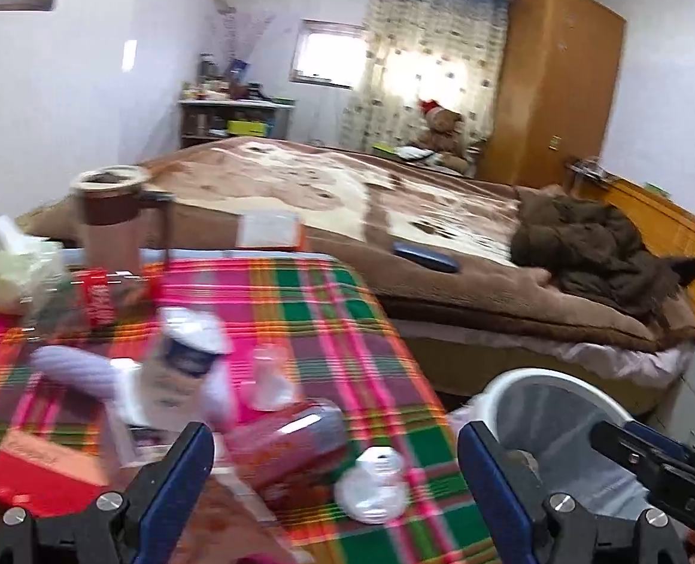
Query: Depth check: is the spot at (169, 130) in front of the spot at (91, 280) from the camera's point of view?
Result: no
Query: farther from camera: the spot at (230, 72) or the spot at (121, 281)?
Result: spot at (230, 72)
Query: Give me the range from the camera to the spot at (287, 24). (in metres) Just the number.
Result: 2.2
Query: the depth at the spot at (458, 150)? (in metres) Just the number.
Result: 2.5
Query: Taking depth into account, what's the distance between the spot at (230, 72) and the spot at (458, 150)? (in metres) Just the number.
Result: 1.8
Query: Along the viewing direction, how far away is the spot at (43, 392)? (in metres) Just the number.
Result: 0.2
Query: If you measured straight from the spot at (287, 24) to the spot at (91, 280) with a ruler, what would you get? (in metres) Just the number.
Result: 2.7
